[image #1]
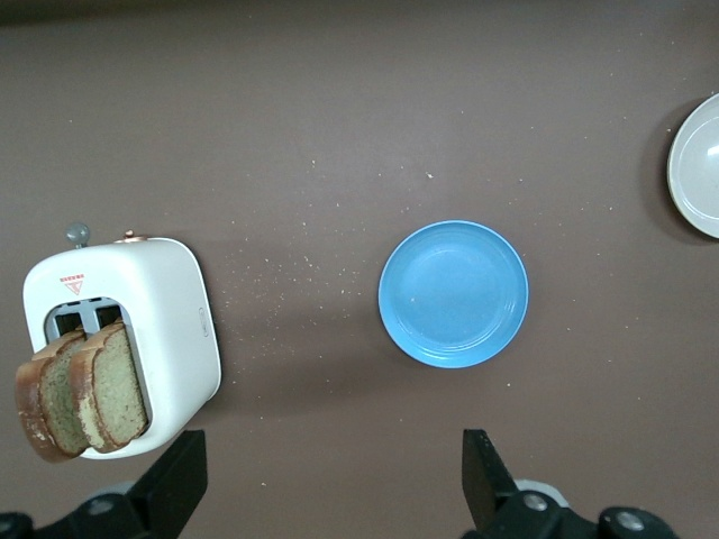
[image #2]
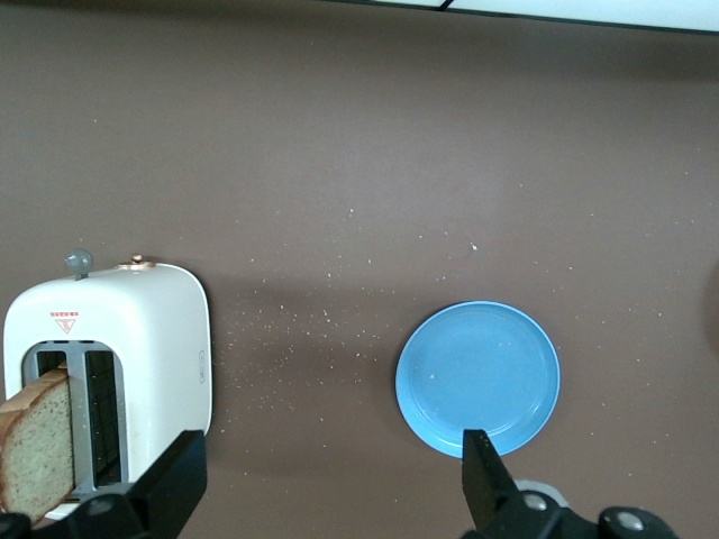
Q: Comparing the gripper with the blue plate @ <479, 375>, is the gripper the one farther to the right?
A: No.
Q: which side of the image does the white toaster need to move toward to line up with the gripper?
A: Right.
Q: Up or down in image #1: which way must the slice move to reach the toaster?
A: Up.
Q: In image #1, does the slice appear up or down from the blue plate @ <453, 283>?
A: Down.
